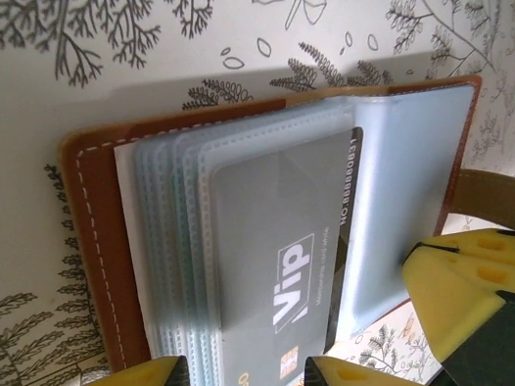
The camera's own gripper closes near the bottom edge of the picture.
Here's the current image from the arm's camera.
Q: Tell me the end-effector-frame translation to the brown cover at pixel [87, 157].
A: 3.1 centimetres to the left, 5.4 centimetres up and 0.1 centimetres forward in the gripper frame.
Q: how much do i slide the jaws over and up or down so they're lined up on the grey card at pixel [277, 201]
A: Approximately 0.7 centimetres to the right and 3.8 centimetres up.
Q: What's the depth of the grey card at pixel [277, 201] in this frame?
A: Its depth is about 9.4 centimetres.
